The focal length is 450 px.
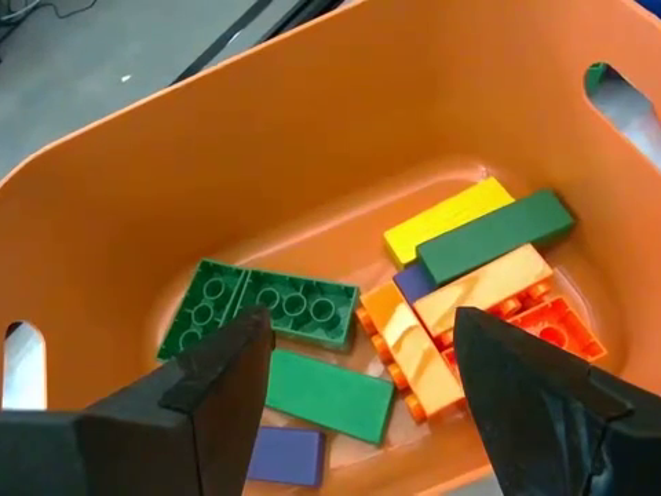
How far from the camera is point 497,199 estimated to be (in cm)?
23.8

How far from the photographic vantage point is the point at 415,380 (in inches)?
7.93

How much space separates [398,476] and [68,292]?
183 millimetres

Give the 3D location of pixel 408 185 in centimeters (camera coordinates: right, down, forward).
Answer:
(4.8, -3.9, 28.2)

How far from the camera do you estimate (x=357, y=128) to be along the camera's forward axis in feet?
0.814

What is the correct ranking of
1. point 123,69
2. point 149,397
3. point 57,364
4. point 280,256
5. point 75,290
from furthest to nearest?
point 123,69 > point 280,256 > point 75,290 > point 57,364 > point 149,397

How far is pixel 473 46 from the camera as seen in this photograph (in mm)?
237

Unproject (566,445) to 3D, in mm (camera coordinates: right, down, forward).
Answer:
(34, 29, 65)

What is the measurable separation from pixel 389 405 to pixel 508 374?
14.3cm

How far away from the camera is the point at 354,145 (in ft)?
0.841

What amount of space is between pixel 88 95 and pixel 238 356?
2.099m

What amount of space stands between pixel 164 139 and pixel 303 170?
0.258 feet

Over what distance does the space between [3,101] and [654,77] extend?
2.477 metres

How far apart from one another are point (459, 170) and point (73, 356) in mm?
237

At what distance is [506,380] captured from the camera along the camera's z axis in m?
0.081

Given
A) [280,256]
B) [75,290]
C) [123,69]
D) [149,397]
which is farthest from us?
[123,69]

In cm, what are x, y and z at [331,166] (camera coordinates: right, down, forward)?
(0.0, -4.8, 26.1)

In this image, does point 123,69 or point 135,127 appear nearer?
point 135,127

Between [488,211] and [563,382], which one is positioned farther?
[488,211]

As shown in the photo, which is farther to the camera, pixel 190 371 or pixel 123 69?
pixel 123 69

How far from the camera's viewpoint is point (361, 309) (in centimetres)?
23.1

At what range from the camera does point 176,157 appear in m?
0.222

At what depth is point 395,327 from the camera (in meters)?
0.215
